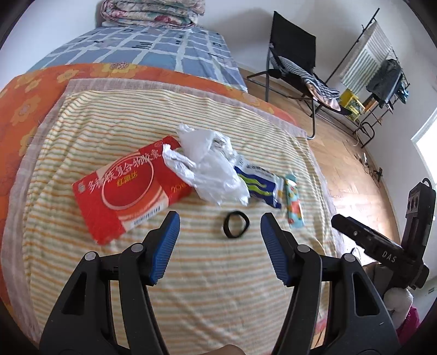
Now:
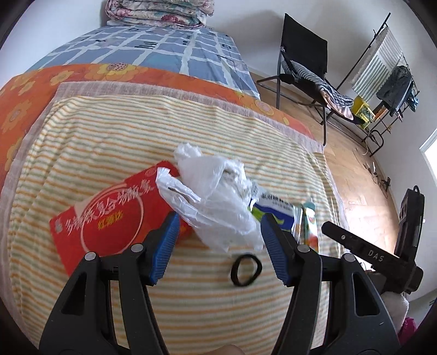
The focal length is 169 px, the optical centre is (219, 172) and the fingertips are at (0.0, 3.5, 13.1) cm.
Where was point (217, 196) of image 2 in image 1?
[209, 158]
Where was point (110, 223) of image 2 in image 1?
[127, 180]
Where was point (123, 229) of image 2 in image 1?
[137, 185]
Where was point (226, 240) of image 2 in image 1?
[219, 195]
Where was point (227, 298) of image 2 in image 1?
[222, 249]
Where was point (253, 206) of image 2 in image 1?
[239, 173]
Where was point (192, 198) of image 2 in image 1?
[190, 164]
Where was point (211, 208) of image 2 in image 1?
[205, 169]
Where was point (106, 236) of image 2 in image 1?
[124, 191]
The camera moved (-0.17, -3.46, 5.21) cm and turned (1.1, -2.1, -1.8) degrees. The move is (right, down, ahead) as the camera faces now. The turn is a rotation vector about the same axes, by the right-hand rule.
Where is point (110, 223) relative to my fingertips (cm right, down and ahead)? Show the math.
Same point in image 1: (127, 180)
Lens distortion: too large to triangulate
Estimated depth ≈ 12.0 cm
Right of the camera ≈ -9.5 cm
Down from the camera ≈ 4.4 cm
Offset = (right, down, depth) − fingertips = (-9.5, 4.4, 12.0) − (0.0, 3.5, 13.1) = (-9.5, 0.9, -1.1) cm
Would closing now pinch that exact spot? no
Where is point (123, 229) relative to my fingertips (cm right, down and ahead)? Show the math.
Same point in image 1: (137, 185)
Lens distortion: too large to triangulate
Estimated depth ≈ 12.2 cm
Right of the camera ≈ -8.2 cm
Down from the camera ≈ 4.9 cm
Offset = (right, down, depth) − fingertips = (-8.2, 4.9, 12.2) − (0.0, 3.5, 13.1) = (-8.2, 1.4, -0.9) cm
Would closing now pinch that exact spot? no
